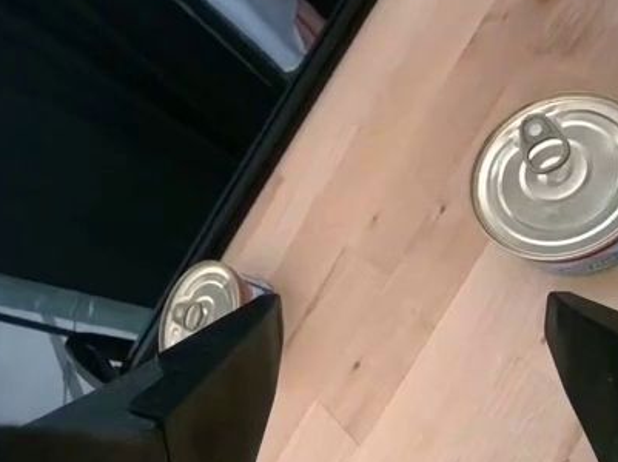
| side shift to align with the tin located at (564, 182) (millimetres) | right 84 |
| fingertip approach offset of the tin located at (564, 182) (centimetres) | 13 |
